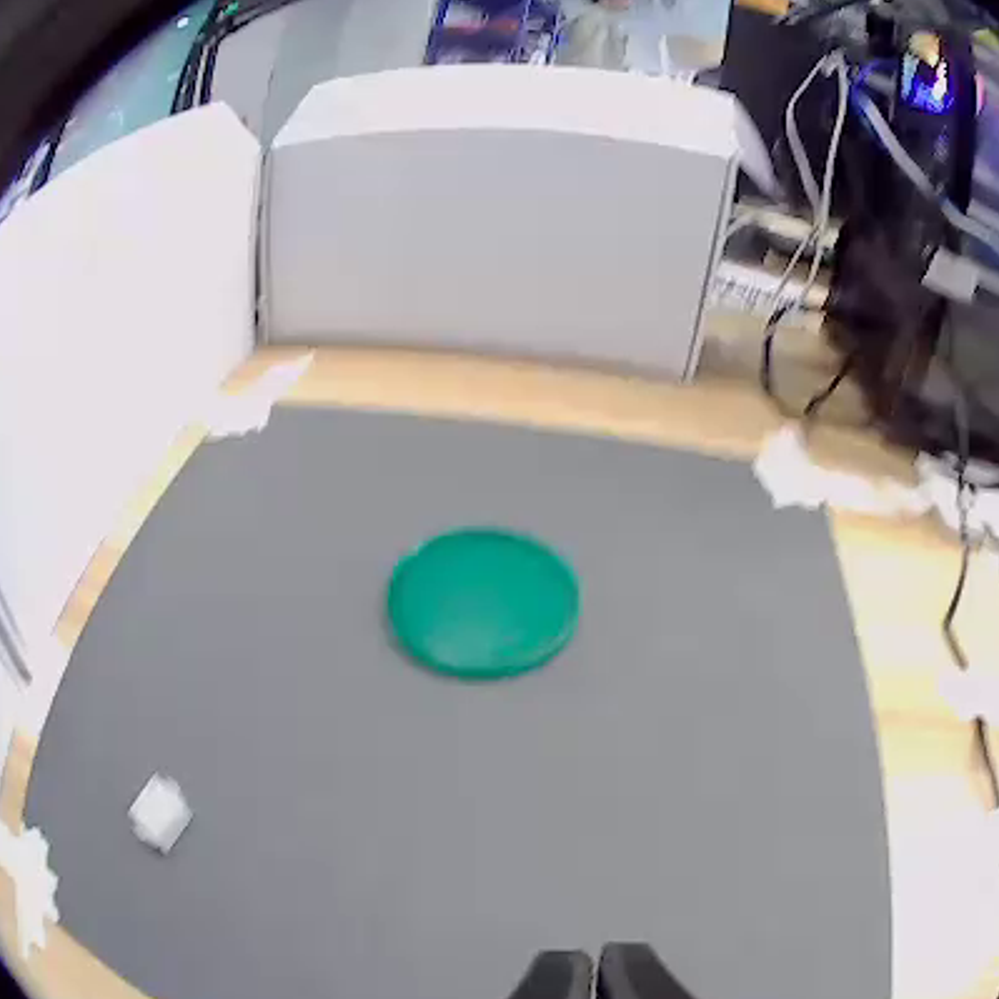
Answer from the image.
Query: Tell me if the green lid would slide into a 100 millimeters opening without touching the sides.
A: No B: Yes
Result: B
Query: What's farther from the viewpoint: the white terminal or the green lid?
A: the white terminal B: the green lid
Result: B
